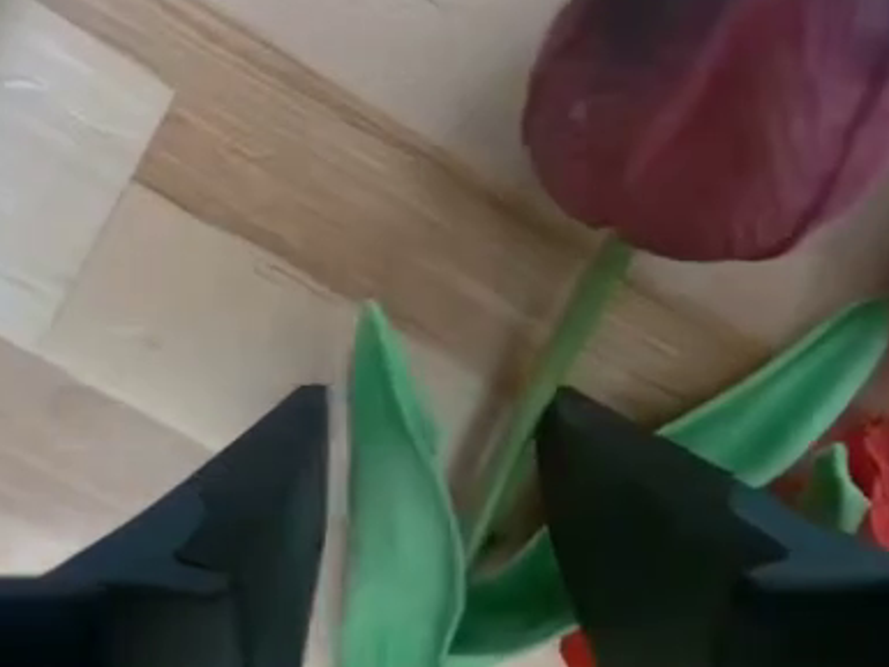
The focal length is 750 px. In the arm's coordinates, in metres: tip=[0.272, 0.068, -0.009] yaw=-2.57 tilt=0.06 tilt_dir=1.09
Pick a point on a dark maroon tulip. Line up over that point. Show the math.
Dark maroon tulip: at (753, 58)
Going straight down, the gripper lands at: (448, 418)
Error right in the picture ≈ 0.025 m
Error up in the picture ≈ 0.053 m
Picture right, in the arm's axes = (cos(yaw), sin(yaw)) = (cos(-2.57), sin(-2.57)) = (-0.841, -0.541)
Picture up, in the arm's axes = (-sin(yaw), cos(yaw)) = (0.541, -0.841)
Move = error right × picture right + error up × picture up = 0.025 × (-0.841, -0.541) + 0.053 × (0.541, -0.841) = (0.008, -0.058) m
Target = tip + move = (0.272, 0.068) + (0.008, -0.058) = (0.280, 0.010) m
Distance to move = √(0.008² + (-0.058)²) = 0.059 m
Lined up before the move (within 0.02 m)? 0.059 ≥ 0.02, so no
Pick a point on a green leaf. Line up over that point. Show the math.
Green leaf: at (396, 511)
Going straight down, the gripper lands at: (448, 418)
Error right in the picture ≈ -0.007 m
Error up in the picture ≈ -0.011 m
Picture right, in the arm's axes = (cos(yaw), sin(yaw)) = (cos(-2.57), sin(-2.57)) = (-0.841, -0.541)
Picture up, in the arm's axes = (-sin(yaw), cos(yaw)) = (0.541, -0.841)
Move = error right × picture right + error up × picture up = -0.007 × (-0.841, -0.541) + (-0.011) × (0.541, -0.841) = (0.000, 0.013) m
Target = tip + move = (0.272, 0.068) + (0.000, 0.013) = (0.272, 0.081) m
Distance to move = √(0.000² + 0.013²) = 0.013 m
Lined up before the move (within 0.02 m)? 0.013 < 0.02, so yes
